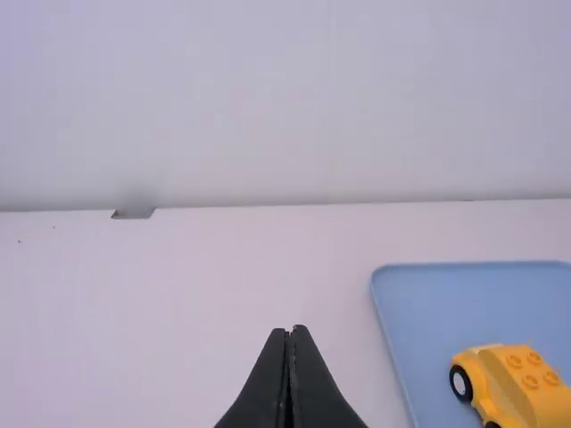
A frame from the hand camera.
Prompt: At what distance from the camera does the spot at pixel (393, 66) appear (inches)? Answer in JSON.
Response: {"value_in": 19.6}

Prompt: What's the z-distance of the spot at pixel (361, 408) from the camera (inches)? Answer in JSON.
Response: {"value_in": 11.5}

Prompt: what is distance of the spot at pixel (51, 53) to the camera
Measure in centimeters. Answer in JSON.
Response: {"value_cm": 48.4}

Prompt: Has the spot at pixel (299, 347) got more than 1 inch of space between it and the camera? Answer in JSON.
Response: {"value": true}

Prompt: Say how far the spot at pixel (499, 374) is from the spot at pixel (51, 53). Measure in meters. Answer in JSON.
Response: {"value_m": 0.639}

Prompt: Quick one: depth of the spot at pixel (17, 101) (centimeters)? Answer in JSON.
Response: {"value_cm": 51.8}

